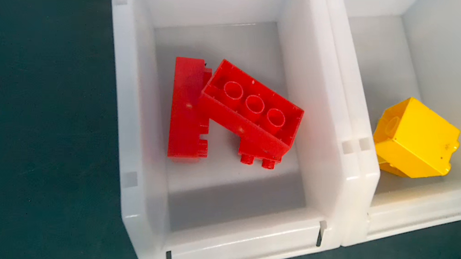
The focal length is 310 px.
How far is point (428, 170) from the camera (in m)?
0.194
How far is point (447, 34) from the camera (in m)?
0.229
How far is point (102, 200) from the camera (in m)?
0.210
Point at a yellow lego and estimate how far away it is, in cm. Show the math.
Pixel: (415, 137)
Endpoints: (403, 176), (427, 107)
Size in pixels = √((427 − 403)² + (176 − 107)²) = 73 px
True size ≈ 4.8 cm
Depth = focal length × true size / size in pixels = 310 × 4.8 / 73 = 20.4 cm
